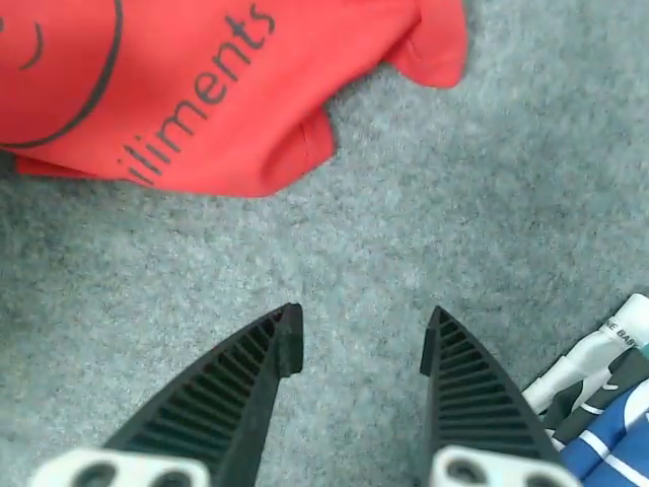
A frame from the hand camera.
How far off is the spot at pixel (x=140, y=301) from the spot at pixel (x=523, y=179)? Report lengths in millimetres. 204
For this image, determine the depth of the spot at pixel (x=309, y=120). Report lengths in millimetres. 217
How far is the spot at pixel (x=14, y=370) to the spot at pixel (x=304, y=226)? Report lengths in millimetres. 164
